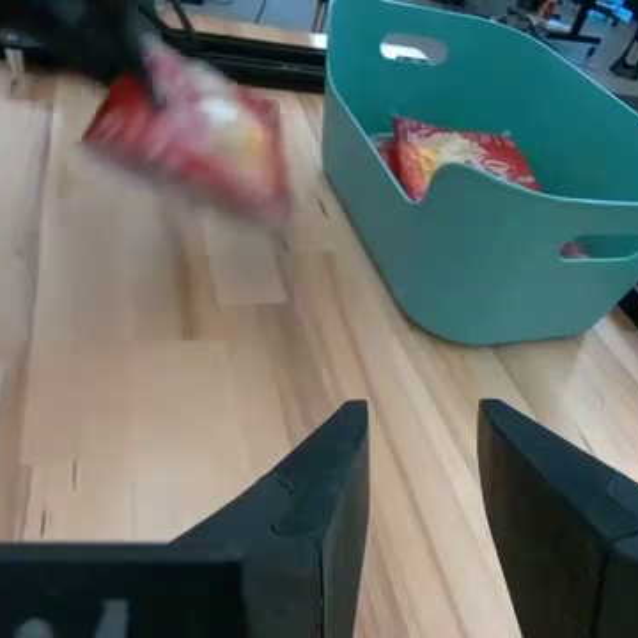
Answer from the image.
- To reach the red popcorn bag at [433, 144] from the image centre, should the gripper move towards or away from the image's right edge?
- towards
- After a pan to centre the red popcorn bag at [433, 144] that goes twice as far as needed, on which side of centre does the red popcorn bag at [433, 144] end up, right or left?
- left
